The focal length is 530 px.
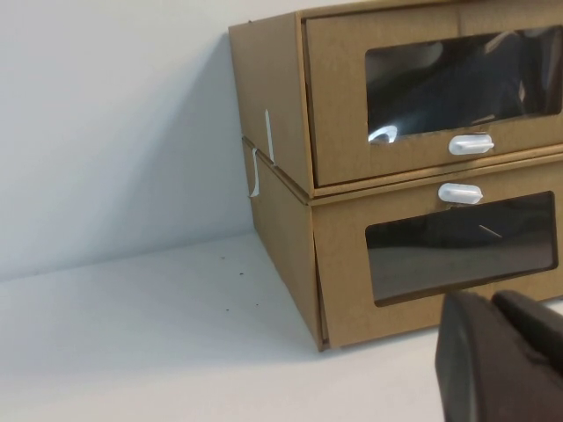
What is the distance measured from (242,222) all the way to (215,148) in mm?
119

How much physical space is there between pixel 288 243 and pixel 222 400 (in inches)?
6.80

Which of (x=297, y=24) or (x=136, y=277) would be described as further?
(x=136, y=277)

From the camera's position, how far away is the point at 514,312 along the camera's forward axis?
103 mm

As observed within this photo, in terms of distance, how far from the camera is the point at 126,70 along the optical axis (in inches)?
26.81

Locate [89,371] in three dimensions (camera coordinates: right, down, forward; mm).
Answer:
(-171, 141, 494)

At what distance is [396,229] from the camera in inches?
17.95

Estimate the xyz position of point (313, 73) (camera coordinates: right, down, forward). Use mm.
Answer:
(28, -108, 399)

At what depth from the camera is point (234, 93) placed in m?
0.72

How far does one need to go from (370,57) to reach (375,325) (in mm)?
227

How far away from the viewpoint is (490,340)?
0.09m

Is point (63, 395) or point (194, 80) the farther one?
point (194, 80)

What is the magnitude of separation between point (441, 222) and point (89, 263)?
49.8cm

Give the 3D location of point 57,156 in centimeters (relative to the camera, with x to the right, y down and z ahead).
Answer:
(-28.2, -8.0, 69.4)

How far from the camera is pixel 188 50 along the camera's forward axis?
690 millimetres

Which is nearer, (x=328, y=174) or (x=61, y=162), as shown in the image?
(x=328, y=174)

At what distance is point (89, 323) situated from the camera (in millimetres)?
580

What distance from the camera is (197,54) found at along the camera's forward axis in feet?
2.28

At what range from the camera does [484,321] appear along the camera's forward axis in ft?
0.33

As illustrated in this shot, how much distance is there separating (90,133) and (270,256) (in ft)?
0.93

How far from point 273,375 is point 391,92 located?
0.25m
